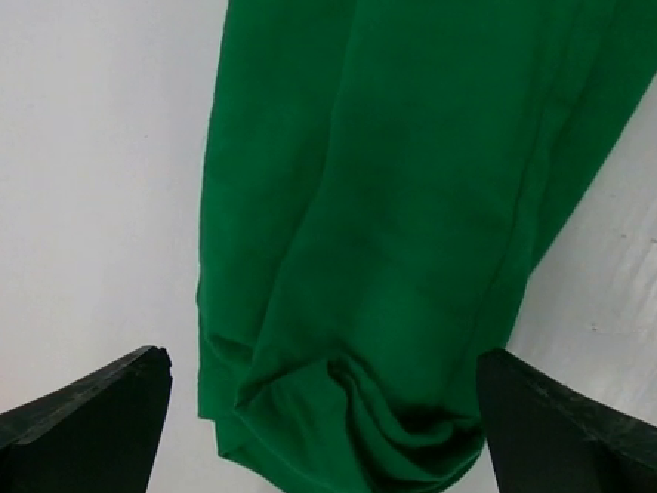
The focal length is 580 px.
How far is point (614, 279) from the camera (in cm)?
17.8
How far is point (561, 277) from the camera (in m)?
0.182
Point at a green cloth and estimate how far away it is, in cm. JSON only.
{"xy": [431, 88], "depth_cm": 15.8}
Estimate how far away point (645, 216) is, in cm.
17.0
